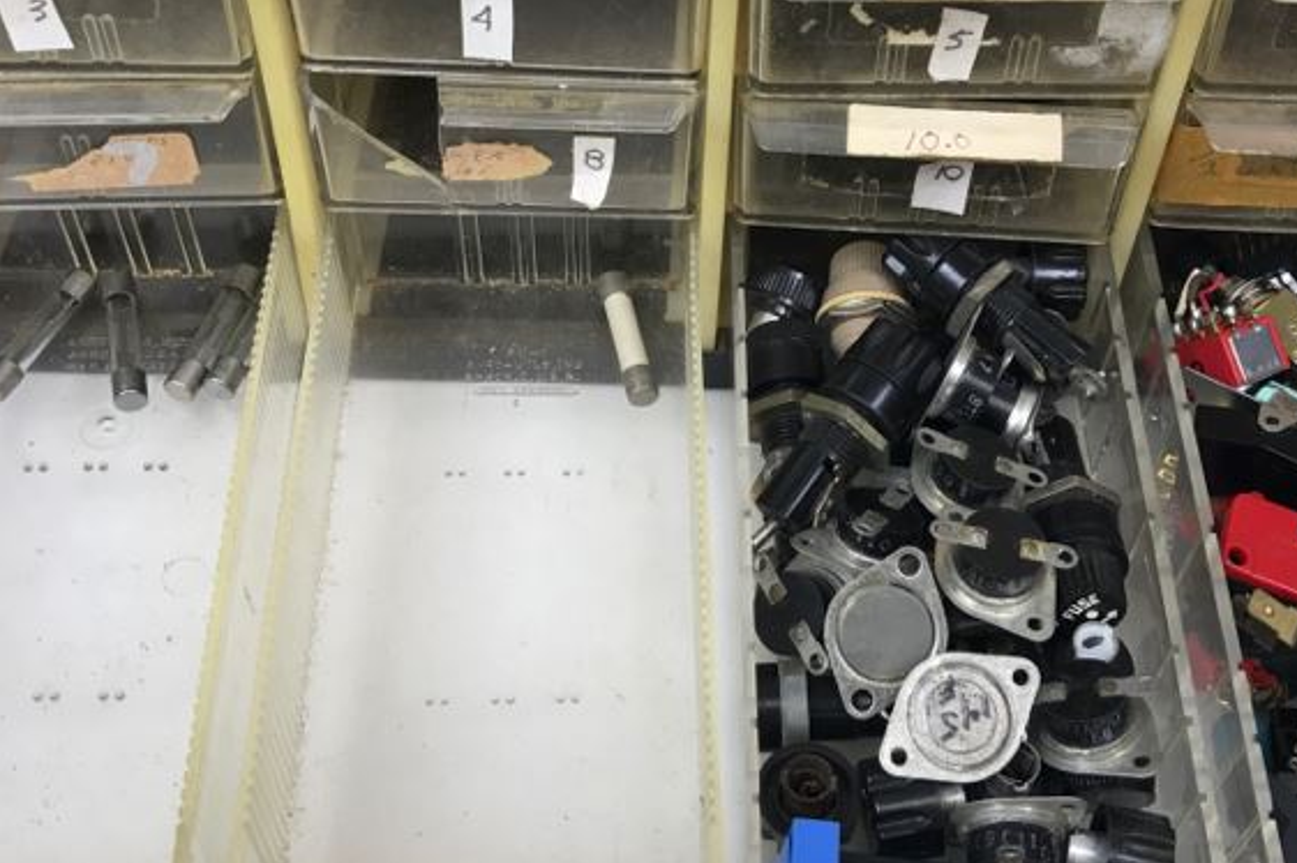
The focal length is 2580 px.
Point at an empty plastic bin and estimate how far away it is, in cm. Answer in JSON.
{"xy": [485, 635], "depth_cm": 58.0}
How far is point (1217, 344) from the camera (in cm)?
60.7
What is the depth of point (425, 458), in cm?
61.1
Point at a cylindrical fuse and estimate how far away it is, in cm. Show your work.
Position in the image: (626, 338)
Opposite edges: (605, 271), (647, 404)
Size in pixels = √((647 − 605)² + (404 − 271)²) = 139 px
Real size ≈ 3.4 cm
Depth = focal length × real size ÷ size in pixels = 2580 × 3.4 ÷ 139 = 63.1 cm
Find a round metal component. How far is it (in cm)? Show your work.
Position in the image: (958, 718)
Opposite edges: (885, 764), (1035, 670)
Size in pixels = √((1035 − 885)² + (764 − 670)²) = 177 px
Real size ≈ 3.8 cm
Depth = focal length × real size ÷ size in pixels = 2580 × 3.8 ÷ 177 = 55.4 cm
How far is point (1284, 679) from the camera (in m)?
0.558
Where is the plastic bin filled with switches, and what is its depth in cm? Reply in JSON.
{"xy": [961, 644], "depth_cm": 57.0}
